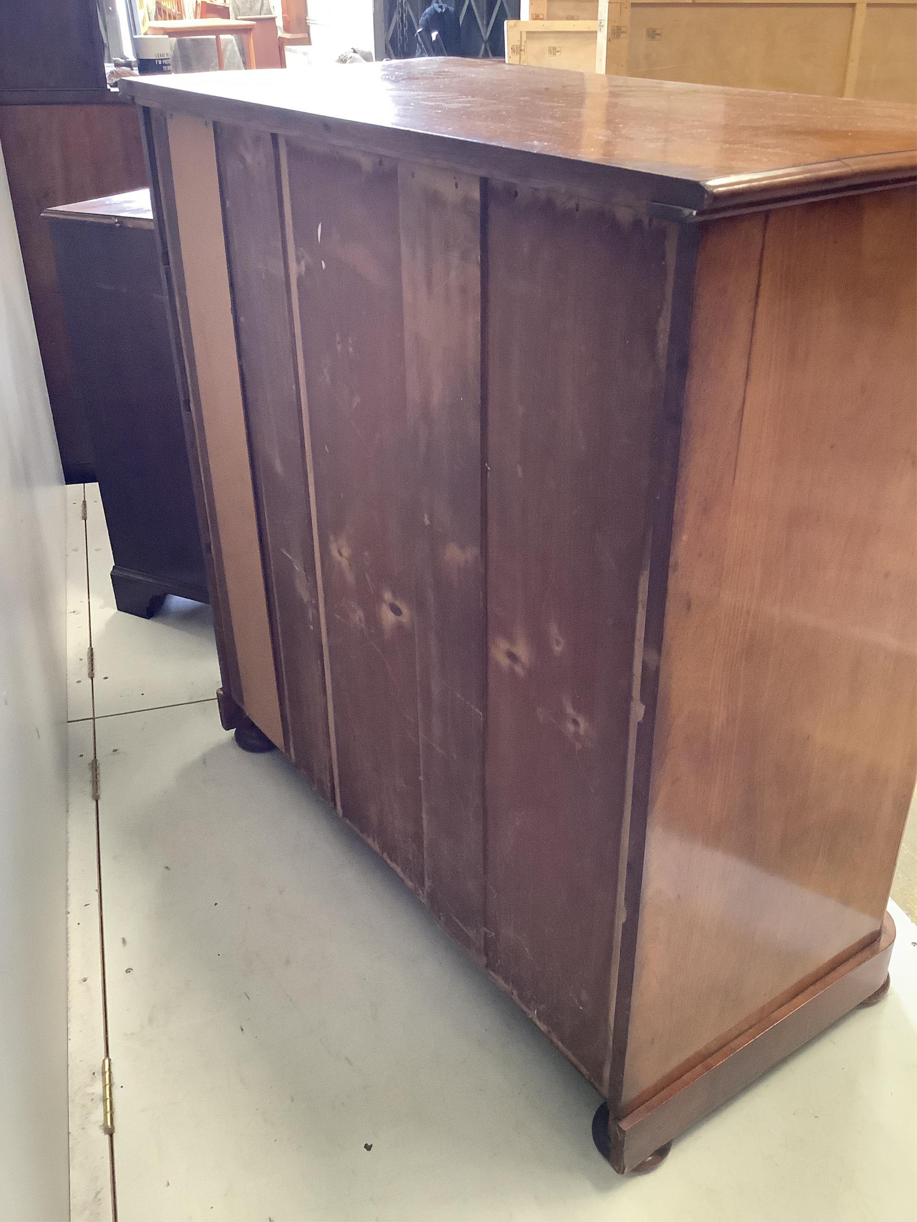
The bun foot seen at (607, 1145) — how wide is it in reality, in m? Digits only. 0.089
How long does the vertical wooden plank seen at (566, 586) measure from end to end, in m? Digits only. 0.850
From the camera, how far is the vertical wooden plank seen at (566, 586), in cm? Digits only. 153.1
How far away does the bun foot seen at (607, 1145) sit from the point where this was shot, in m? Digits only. 1.753
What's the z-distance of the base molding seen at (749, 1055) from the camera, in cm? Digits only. 179.5
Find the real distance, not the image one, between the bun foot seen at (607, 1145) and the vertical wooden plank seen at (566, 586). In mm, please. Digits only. 687
